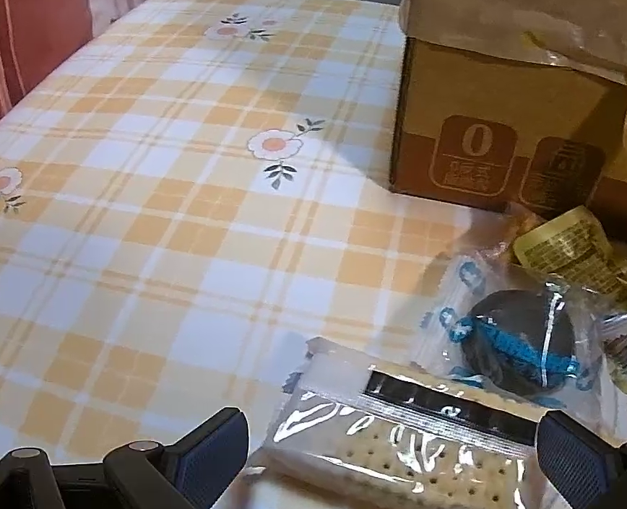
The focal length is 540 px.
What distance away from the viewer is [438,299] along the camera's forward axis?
8.80 inches

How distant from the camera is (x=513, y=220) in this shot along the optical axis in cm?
24.4

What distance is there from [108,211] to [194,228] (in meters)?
0.050

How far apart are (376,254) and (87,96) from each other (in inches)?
9.51

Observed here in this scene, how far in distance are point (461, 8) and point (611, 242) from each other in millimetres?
140

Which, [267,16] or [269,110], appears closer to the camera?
[269,110]

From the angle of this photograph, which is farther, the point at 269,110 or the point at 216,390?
the point at 269,110

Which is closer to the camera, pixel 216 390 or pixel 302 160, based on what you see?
pixel 216 390

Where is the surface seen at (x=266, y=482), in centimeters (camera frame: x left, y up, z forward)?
(1.7, -7.5, 16.8)

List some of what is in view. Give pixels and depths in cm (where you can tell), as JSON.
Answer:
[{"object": "dark cookie packet", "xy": [519, 342], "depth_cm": 17.6}, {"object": "clear cracker packet", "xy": [410, 461]}]

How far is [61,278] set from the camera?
0.756 feet

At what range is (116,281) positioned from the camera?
9.04 inches

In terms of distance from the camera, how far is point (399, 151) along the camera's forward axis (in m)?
0.252

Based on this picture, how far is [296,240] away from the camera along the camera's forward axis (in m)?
0.248

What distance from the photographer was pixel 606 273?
0.223 m

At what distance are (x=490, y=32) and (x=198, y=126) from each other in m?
0.181

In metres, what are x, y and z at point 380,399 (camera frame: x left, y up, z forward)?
(-0.021, -0.046, 0.168)

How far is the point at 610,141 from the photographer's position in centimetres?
21.4
